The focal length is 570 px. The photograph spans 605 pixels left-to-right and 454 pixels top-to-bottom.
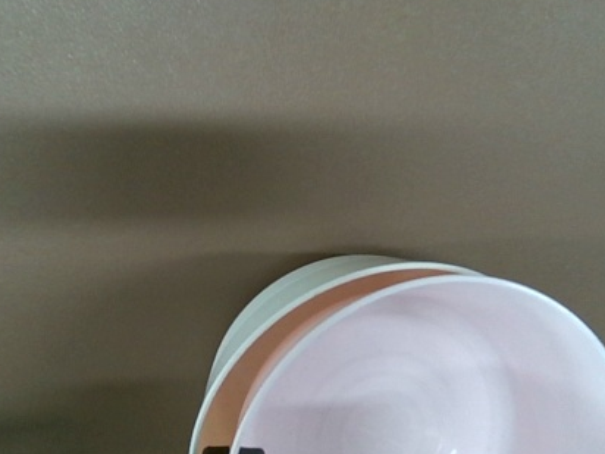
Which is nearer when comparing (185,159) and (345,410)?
(185,159)

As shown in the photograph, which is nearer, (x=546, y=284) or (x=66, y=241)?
(x=66, y=241)

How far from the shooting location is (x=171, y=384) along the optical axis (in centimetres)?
19.2

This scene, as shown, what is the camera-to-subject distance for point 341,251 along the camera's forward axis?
0.197 m

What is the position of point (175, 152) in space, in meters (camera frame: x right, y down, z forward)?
(-0.039, -0.023, 0.175)

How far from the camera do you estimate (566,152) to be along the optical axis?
0.695 feet

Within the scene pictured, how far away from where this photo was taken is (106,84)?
0.165 m

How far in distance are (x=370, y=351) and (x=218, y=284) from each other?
0.192 ft

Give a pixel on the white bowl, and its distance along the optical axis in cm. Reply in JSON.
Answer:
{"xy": [278, 312], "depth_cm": 17.1}

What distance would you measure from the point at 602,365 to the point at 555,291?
6.2cm

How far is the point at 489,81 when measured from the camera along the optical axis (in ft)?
0.647

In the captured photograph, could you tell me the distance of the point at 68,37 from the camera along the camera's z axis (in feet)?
0.522

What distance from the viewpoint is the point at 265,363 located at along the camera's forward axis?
17.0 cm

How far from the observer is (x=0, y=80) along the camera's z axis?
157 mm

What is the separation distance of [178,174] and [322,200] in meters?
0.048

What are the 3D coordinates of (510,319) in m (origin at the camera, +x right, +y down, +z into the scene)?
(0.064, 0.029, 0.179)

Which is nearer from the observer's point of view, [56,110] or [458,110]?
[56,110]

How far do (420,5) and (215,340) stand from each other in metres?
0.127
